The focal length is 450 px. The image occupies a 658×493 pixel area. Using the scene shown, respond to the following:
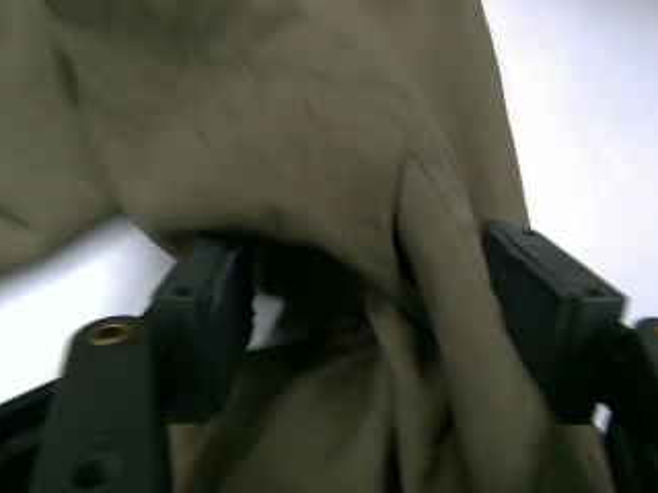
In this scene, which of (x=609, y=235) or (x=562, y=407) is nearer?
(x=562, y=407)

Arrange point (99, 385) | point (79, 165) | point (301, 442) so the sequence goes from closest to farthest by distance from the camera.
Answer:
point (99, 385) → point (301, 442) → point (79, 165)

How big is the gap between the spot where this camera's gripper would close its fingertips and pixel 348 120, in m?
0.038

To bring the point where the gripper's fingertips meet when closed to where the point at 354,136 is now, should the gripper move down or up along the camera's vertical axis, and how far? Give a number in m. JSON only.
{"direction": "up", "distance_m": 0.030}

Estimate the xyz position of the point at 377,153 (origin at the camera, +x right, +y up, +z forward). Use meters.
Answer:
(0.010, 0.020, 0.096)

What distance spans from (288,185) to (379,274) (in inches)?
1.06

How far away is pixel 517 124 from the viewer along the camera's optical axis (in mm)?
162

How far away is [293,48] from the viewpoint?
0.104 metres

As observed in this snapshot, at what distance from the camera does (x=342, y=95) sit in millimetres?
99

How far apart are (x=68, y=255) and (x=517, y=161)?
0.456 feet

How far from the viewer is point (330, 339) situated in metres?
0.109

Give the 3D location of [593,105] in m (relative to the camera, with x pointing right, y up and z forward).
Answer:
(0.101, 0.054, 0.168)

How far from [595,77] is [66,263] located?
199 mm

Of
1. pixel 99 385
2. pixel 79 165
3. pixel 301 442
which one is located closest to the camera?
pixel 99 385

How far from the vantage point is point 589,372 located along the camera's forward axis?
0.234 feet

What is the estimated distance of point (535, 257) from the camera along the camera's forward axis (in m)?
0.081

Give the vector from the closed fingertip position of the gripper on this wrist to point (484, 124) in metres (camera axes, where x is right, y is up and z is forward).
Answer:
(0.041, 0.048, 0.037)

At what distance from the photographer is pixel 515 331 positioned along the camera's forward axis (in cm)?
8.3

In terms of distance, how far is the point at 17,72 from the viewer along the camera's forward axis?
14.7 cm

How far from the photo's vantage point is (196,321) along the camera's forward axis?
0.230ft

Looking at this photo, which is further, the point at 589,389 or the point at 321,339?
the point at 321,339

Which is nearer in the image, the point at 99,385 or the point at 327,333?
the point at 99,385

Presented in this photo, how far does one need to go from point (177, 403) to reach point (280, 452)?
0.031 metres

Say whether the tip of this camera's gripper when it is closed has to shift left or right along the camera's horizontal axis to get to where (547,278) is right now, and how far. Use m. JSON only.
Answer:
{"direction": "right", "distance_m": 0.026}

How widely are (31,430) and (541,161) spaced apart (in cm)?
15.7

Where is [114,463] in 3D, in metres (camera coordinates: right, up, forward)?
(-0.023, -0.024, 0.048)
